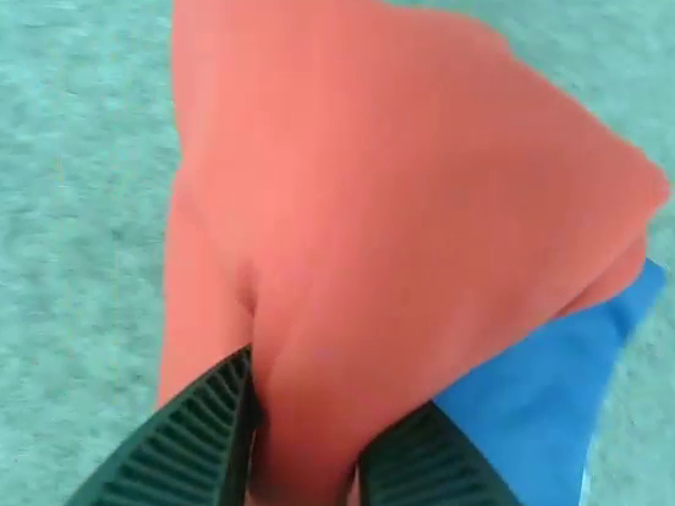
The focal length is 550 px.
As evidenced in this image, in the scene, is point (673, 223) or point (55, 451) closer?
point (55, 451)

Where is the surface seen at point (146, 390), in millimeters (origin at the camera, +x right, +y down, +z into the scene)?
(-98, 70, 281)

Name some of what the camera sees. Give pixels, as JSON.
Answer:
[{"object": "blue shirt", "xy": [541, 402]}, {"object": "red shirt", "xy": [406, 219]}]

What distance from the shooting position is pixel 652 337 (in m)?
0.34

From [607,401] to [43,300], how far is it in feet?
1.04

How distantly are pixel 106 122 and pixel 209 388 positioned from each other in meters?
0.22

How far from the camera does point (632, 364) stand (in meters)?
0.33

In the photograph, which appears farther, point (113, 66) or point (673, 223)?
point (673, 223)

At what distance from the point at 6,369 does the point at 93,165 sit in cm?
10.9

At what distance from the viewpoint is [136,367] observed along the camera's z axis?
282 millimetres

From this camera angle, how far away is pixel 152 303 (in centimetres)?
28.5

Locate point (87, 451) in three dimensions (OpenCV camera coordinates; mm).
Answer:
(-124, 99, 274)

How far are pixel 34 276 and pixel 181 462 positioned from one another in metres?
0.23

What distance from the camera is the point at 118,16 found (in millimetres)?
295

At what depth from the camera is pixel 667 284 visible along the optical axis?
0.34 metres

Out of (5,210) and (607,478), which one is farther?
(607,478)

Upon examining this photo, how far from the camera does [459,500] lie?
8.3 centimetres

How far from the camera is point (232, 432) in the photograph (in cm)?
9.9
